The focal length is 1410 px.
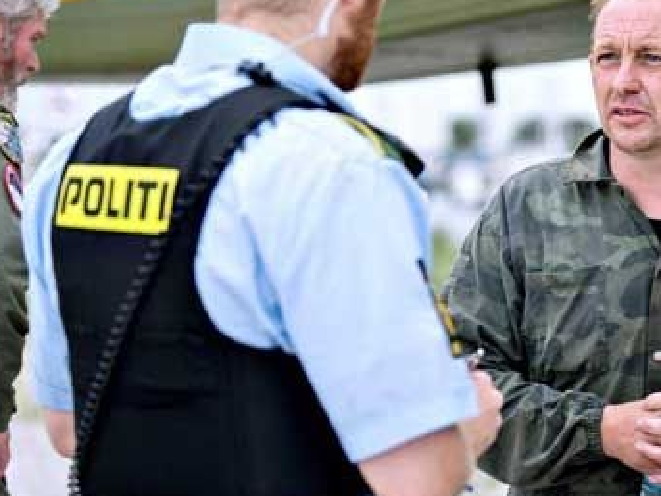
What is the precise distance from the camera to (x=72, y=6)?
19.4ft

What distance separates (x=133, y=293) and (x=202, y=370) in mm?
121

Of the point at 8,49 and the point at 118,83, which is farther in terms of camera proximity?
the point at 118,83

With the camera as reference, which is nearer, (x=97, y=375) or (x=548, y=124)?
(x=97, y=375)

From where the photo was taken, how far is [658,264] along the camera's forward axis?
2.51m

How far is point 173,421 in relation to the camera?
64.6 inches

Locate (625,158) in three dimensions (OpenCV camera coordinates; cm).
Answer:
(56, -17, 265)

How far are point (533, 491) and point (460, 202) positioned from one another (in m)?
23.6

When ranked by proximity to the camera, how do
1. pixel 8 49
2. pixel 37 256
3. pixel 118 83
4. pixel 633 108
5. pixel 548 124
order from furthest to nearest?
1. pixel 548 124
2. pixel 118 83
3. pixel 8 49
4. pixel 633 108
5. pixel 37 256

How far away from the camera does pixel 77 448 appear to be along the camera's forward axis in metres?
1.75

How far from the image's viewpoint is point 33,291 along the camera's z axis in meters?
1.89

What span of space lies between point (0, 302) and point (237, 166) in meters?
1.38

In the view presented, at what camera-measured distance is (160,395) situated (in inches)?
64.9

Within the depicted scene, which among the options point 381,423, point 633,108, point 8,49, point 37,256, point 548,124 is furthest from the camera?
point 548,124

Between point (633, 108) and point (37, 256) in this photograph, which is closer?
point (37, 256)

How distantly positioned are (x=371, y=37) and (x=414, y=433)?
1.68 feet

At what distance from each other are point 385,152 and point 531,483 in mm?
1066

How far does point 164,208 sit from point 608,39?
4.23ft

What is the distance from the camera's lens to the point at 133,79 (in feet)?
20.2

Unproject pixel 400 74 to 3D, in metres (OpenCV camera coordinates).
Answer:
(0.29, -0.71, 5.73)

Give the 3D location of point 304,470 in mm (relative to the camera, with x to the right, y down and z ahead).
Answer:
(-29, 251, 1599)

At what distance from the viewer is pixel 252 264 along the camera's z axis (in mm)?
1574

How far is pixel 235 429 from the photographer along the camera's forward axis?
160cm
